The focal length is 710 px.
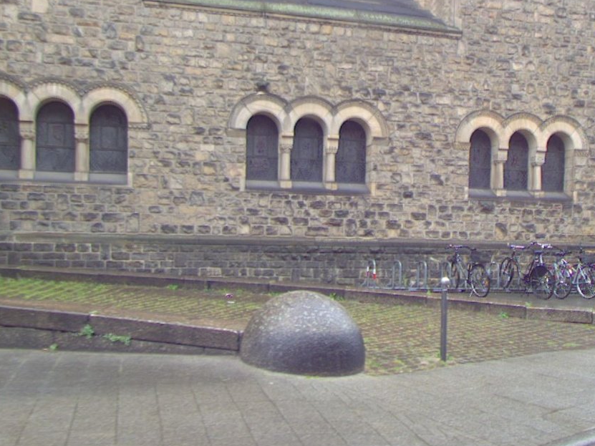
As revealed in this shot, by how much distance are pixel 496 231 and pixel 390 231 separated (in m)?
2.69

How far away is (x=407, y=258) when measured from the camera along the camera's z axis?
16.1 metres

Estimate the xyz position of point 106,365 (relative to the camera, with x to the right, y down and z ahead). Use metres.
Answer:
(-1.84, 1.33, 6.92)

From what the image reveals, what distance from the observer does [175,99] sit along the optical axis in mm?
15066

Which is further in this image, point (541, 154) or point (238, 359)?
point (541, 154)

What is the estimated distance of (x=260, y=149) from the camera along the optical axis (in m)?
15.8

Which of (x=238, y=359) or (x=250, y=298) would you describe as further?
(x=250, y=298)

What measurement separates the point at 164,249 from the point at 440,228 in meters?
6.29

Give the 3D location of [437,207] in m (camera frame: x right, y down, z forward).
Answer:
(3.25, -0.33, 16.35)

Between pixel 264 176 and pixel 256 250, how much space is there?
1.68 meters

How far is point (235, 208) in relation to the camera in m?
15.3

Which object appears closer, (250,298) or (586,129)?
(250,298)

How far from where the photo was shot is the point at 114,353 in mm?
7417

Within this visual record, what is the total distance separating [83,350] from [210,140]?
8.28 m

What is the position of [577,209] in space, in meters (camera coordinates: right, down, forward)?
(6.89, -0.32, 17.18)

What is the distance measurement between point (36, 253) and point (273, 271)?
188 inches

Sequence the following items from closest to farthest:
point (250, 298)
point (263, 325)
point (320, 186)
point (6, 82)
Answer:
point (263, 325) < point (250, 298) < point (6, 82) < point (320, 186)

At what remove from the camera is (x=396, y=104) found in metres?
16.2

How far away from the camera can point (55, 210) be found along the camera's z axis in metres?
14.5

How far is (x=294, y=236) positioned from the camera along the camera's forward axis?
612 inches

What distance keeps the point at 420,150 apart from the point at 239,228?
4534 mm

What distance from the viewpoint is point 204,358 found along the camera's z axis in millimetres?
7166

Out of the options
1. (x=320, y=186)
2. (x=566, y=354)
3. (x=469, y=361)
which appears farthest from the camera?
(x=320, y=186)
